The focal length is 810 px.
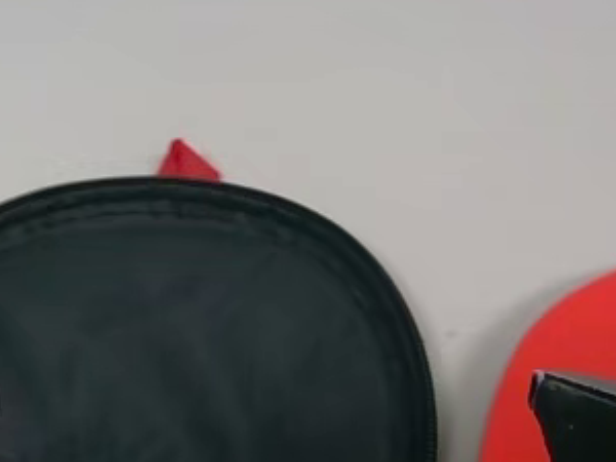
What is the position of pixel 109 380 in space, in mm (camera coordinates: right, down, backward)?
(-52, 40, -209)

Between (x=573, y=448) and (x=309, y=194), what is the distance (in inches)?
6.96

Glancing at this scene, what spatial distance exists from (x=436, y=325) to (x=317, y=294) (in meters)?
0.03

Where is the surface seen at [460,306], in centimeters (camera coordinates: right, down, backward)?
(4.1, 2.1, -22.9)

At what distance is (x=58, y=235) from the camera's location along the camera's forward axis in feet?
0.82

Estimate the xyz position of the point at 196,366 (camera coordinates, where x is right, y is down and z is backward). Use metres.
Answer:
(-0.029, 0.036, -0.212)

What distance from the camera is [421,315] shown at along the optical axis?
0.749 feet

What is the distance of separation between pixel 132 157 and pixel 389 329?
0.12m

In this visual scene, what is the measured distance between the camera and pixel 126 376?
0.21 m

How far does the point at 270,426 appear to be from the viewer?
0.20 m

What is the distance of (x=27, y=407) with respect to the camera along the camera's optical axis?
203 mm

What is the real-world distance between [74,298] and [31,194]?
0.05 m

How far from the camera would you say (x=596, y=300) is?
0.713ft

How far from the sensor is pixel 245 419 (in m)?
0.20

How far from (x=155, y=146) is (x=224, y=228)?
6.0 centimetres

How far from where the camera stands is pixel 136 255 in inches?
9.48

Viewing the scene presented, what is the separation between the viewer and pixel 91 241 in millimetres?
246
